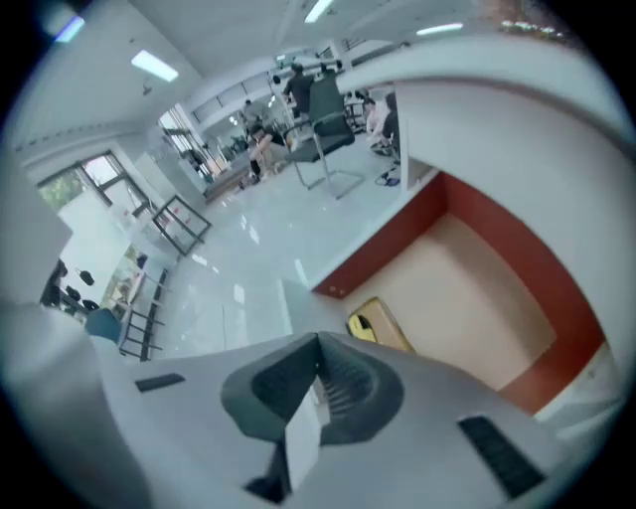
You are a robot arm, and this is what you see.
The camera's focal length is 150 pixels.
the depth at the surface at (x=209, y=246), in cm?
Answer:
It's 175.1 cm away.
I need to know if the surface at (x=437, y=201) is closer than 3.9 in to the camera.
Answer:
no
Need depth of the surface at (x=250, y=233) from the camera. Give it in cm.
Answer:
I'd say 151.3 cm.
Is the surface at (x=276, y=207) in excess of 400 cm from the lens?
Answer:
no
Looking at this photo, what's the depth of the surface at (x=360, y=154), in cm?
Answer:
Looks like 185.2 cm.
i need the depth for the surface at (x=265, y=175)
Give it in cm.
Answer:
Roughly 247.3 cm from the viewpoint.
